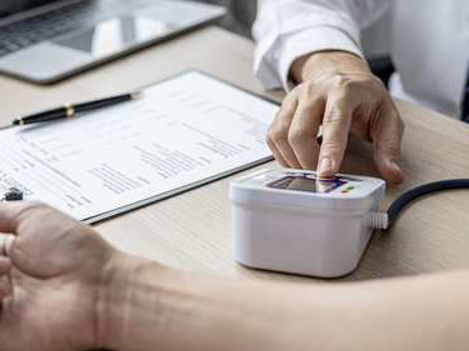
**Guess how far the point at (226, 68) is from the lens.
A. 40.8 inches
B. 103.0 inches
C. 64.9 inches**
A. 40.8 inches

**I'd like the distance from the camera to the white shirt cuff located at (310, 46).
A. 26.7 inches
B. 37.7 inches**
B. 37.7 inches

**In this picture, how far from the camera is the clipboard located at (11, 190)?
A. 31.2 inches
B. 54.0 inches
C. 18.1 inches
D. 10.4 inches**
A. 31.2 inches

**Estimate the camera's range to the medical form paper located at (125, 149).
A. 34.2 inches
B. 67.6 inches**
A. 34.2 inches

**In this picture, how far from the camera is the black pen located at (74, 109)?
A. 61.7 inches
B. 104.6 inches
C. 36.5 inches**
C. 36.5 inches

